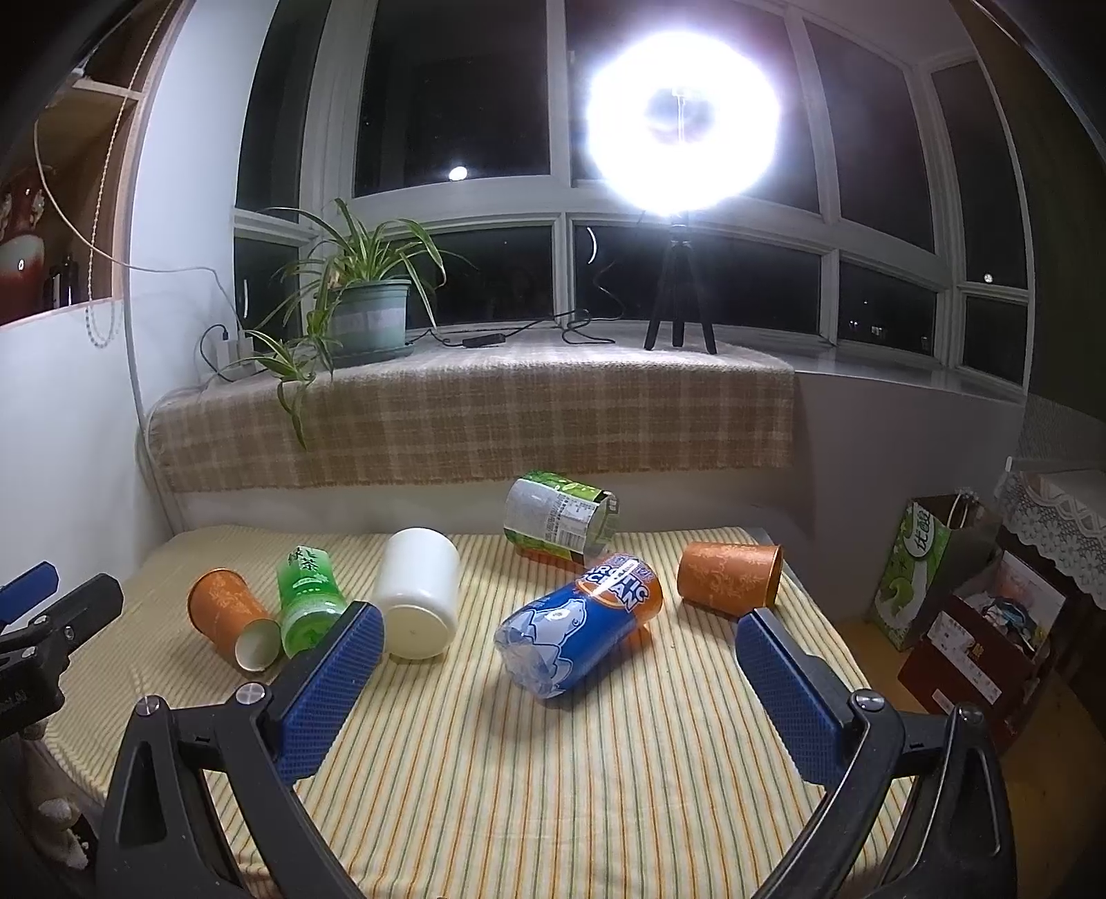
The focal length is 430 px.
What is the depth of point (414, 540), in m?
0.346
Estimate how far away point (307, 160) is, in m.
0.811
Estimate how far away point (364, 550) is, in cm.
45.9
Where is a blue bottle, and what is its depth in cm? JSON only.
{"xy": [577, 636], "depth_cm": 26.6}
